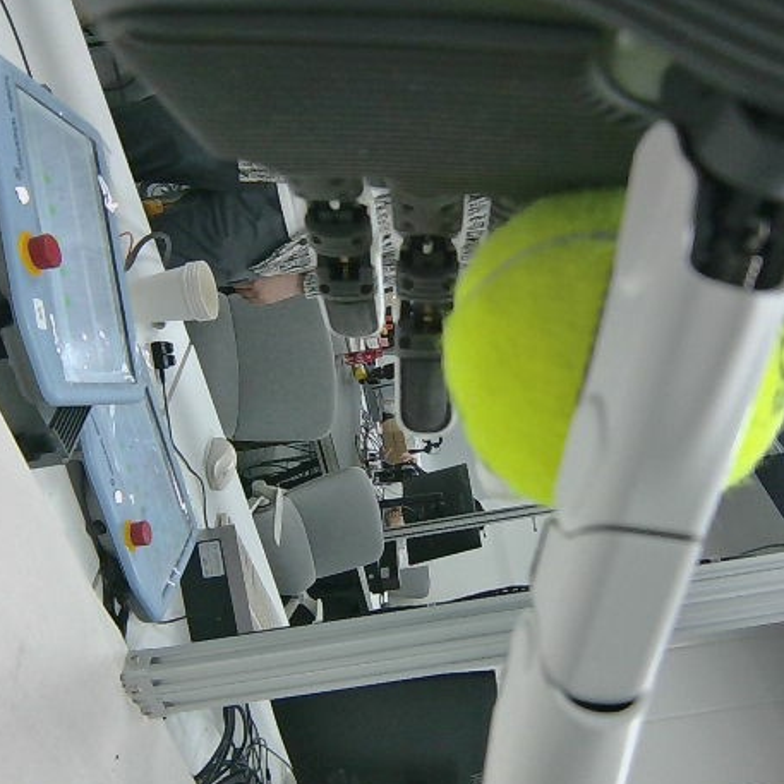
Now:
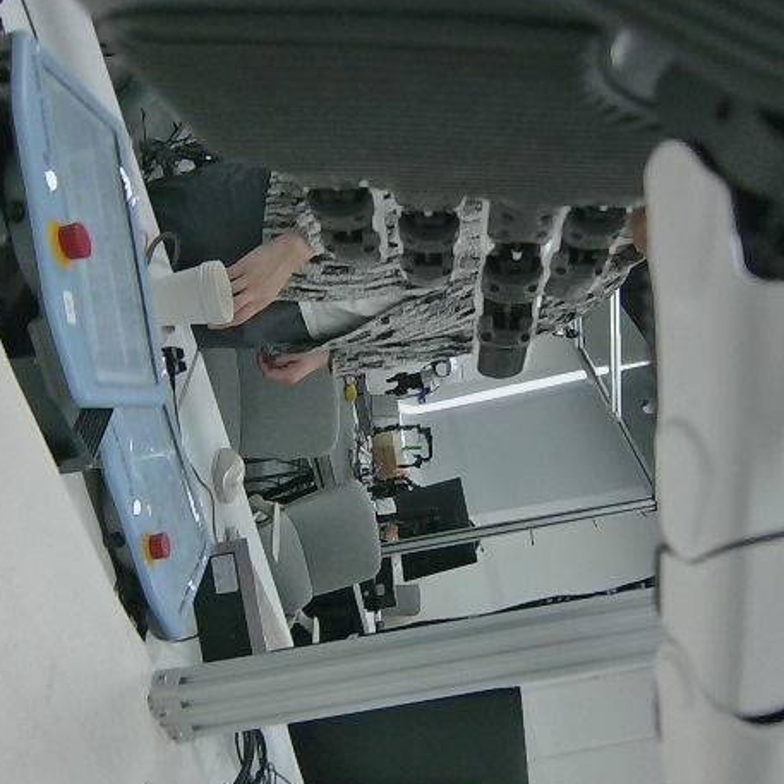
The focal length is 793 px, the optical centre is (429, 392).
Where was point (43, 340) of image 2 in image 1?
[15, 344]
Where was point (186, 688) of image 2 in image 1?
[157, 668]
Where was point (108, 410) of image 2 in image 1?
[86, 408]
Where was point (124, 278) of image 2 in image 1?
[101, 283]
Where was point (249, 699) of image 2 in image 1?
[220, 678]
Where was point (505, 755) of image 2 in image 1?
[480, 735]
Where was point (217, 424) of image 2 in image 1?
[209, 414]
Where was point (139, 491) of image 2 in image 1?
[121, 482]
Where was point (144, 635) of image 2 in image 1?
[124, 618]
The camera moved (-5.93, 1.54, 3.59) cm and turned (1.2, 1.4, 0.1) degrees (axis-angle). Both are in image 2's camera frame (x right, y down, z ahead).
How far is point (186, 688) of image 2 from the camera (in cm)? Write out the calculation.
Same point in image 1: (157, 668)
Lens distortion: small
With the camera's turn undone = (157, 668) rotated by (-1.2, -1.4, -0.1) degrees = (133, 690)
Disparity in x = 133 - 186 = -53 px
Pixels from centre = 133 - 429 = -296 px
Depth = (focal length * move right - pixels from centre * move ahead) / disparity = (793 * (-5.93) - (-296) * 3.59) / (-53) = (-4702.49 - (-1062.64)) / (-53) = -3639.85 / (-53) = 68.7 cm
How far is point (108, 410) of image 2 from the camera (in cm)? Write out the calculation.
Same point in image 1: (86, 408)
Lens distortion: small
With the camera's turn undone = (86, 408) rotated by (-1.2, -1.4, -0.1) degrees = (63, 426)
Disparity in x = 63 - 108 = -45 px
Pixels from centre = 63 - 429 = -366 px
Depth = (focal length * move right - pixels from centre * move ahead) / disparity = (793 * (-5.93) - (-366) * 3.59) / (-45) = (-4702.49 - (-1313.94)) / (-45) = -3388.55 / (-45) = 75.3 cm
